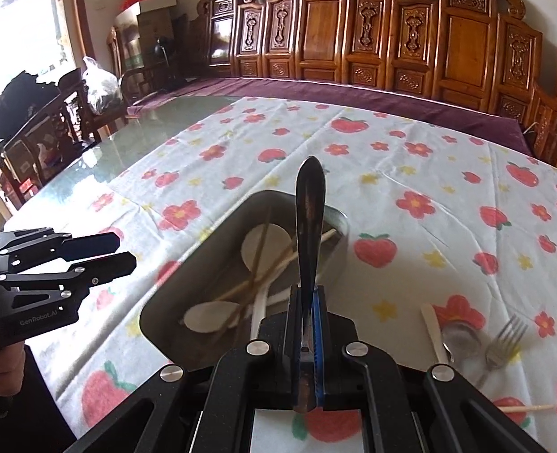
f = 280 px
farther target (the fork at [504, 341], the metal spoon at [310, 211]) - the fork
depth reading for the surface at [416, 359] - 0.20 m
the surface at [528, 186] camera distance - 0.34 m
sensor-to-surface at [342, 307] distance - 0.26 m
